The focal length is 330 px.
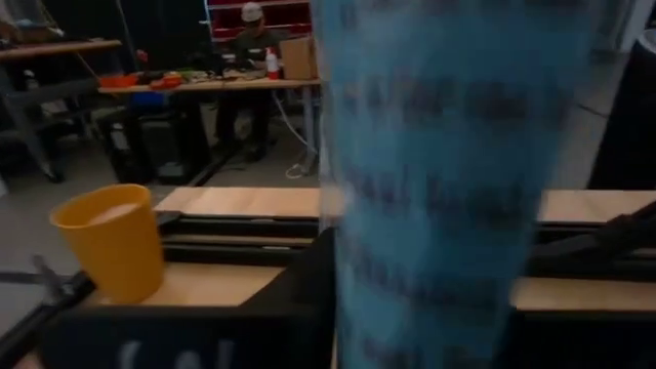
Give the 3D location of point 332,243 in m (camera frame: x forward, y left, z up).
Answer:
(0.090, -0.001, -0.015)

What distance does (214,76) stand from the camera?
2598mm

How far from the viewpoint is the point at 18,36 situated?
2872mm

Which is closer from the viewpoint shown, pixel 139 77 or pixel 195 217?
pixel 195 217

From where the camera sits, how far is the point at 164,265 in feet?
1.229

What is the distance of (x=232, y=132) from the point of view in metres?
3.017

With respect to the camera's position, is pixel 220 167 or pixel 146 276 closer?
pixel 146 276

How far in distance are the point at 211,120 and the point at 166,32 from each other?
1549 mm

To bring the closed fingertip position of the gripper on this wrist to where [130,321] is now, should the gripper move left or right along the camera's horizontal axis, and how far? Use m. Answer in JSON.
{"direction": "left", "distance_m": 0.031}

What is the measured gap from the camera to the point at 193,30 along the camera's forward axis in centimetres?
378.2

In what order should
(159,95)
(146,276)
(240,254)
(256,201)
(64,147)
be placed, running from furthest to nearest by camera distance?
1. (64,147)
2. (159,95)
3. (256,201)
4. (240,254)
5. (146,276)

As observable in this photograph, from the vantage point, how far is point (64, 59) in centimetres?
297.3

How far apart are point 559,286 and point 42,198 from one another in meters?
3.256

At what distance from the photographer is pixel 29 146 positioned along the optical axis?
269.3 centimetres

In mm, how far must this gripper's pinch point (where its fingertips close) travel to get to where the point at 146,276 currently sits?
301

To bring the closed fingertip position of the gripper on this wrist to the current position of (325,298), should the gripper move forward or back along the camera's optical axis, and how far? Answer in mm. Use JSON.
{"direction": "back", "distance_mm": 45}

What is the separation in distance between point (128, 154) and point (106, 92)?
19.37 inches

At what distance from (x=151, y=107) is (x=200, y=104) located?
14.84 inches

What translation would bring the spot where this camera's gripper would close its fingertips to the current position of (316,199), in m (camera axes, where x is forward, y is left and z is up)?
(0.366, 0.030, 0.003)

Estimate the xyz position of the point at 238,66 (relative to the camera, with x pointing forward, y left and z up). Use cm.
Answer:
(262.4, 72.9, 96.7)

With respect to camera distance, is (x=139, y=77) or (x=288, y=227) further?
(x=139, y=77)

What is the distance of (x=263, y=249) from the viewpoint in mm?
369

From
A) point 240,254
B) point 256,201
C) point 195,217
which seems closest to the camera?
point 240,254

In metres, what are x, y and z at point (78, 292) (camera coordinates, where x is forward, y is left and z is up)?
(0.329, 0.252, -0.105)

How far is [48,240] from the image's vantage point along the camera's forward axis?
199.2 centimetres

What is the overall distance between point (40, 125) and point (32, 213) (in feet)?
3.172

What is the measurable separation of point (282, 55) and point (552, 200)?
7.004 ft
